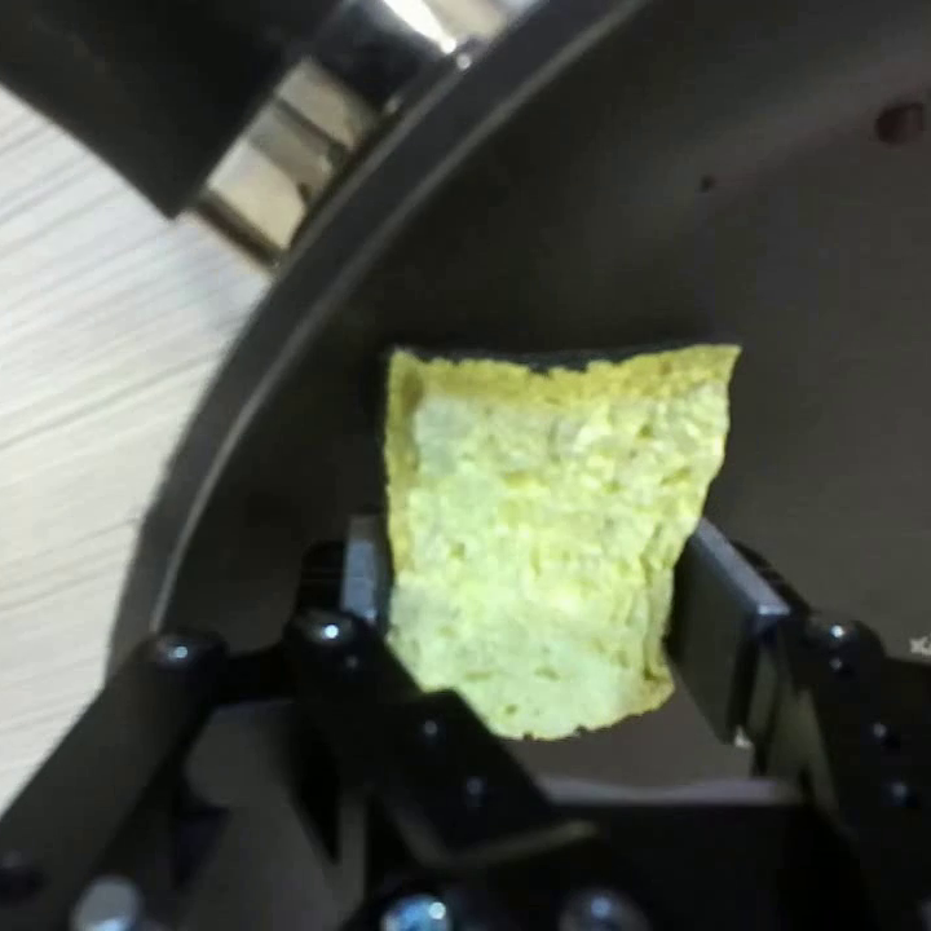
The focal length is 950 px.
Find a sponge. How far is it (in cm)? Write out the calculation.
Location: (552, 463)
Endpoints: (391, 545), (684, 540)
Apparent size = sqrt((684 - 391)**2 + (545 - 540)**2) = 293 px
Real size ~ 4.5 cm
Distance from the camera = focal length * real size / apparent size = 950 * 4.5 / 293 = 14.6 cm
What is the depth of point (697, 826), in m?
0.094
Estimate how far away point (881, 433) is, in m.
0.155
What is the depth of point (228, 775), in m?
0.117
